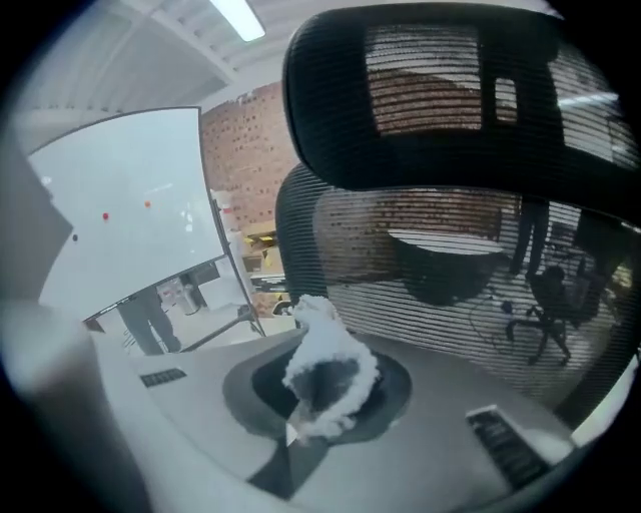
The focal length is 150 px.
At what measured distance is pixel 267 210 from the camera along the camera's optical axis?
1533 millimetres

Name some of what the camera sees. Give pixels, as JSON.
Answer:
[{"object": "headrest", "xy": [440, 101]}, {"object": "white cloth", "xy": [326, 374]}]

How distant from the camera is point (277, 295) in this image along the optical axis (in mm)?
1269

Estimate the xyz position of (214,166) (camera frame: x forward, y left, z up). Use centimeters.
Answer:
(139.2, 124.3, 100.9)

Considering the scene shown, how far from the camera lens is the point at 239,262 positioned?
1453 millimetres

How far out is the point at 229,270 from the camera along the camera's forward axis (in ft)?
4.772

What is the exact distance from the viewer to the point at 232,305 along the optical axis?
1.627 meters

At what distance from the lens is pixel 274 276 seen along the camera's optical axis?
1223 mm

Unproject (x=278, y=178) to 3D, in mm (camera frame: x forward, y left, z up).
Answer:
(1405, 430, 756)

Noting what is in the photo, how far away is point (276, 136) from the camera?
1.252 m

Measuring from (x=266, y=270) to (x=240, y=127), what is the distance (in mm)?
1557

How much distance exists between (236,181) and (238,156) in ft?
0.911

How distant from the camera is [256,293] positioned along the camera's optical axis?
1288 mm

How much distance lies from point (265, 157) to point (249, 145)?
0.805 feet

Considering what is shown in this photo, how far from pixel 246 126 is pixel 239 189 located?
0.704m
